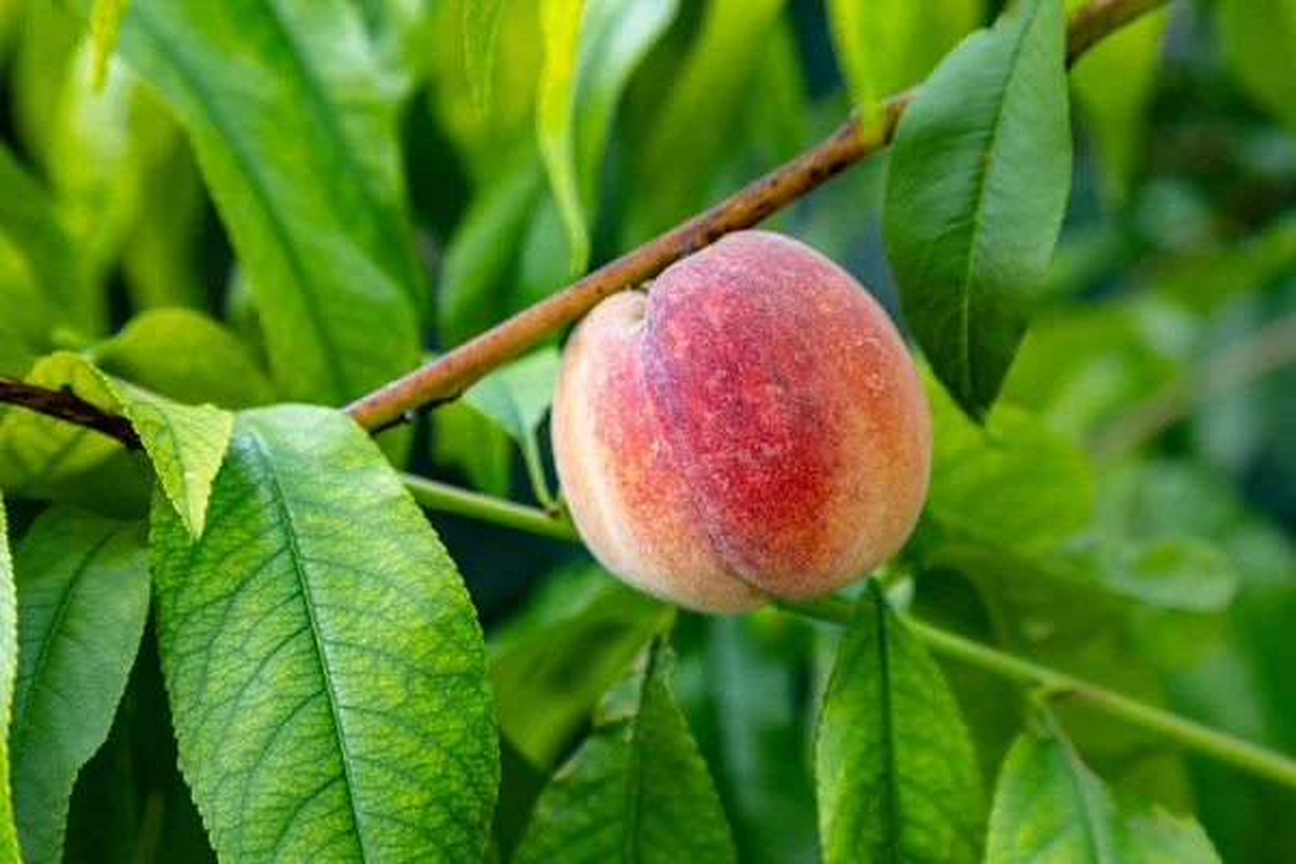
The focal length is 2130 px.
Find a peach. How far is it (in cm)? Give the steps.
Location: (744, 430)
Edges: (558, 461), (921, 396)
Apparent size = sqrt((921 - 558)**2 + (461 - 396)**2) = 369 px
Actual size ~ 6.2 cm
Depth = focal length * actual size / apparent size = 2130 * 6.2 / 369 = 35.8 cm
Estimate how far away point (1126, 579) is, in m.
0.467
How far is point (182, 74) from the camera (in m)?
0.450
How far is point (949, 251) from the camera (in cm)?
37.2
